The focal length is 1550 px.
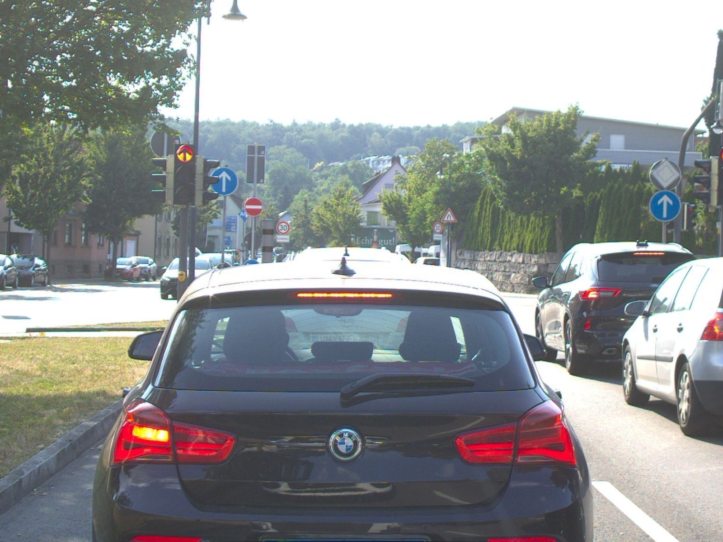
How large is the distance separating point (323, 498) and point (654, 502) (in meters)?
5.05

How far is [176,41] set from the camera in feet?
62.6

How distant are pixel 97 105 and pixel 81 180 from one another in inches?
2390

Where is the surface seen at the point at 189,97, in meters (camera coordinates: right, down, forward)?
(-1.92, -1.93, 17.28)

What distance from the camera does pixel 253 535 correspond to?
4819mm

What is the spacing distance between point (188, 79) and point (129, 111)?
0.73 m

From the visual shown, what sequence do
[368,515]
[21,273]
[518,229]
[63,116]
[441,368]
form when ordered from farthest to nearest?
[518,229], [21,273], [63,116], [441,368], [368,515]

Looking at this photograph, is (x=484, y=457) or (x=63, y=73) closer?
(x=484, y=457)

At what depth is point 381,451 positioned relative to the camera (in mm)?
4865

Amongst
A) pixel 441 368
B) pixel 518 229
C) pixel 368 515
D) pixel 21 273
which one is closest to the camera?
pixel 368 515

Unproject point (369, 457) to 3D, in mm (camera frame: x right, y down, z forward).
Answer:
(25, 591, 4933)

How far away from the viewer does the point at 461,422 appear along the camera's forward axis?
16.0ft

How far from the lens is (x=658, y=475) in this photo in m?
10.6

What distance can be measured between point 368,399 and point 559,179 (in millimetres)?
57424

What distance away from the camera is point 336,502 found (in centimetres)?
492

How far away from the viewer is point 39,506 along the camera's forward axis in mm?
8982

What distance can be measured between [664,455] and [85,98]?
26.5 feet

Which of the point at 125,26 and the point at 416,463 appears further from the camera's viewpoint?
the point at 125,26

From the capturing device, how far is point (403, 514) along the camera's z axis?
16.0ft

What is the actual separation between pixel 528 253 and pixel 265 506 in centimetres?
6593

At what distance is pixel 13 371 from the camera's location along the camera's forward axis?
1725 centimetres

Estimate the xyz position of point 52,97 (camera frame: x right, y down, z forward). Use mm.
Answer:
(-3186, -1772, 15911)

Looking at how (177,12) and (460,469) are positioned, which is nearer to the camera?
(460,469)
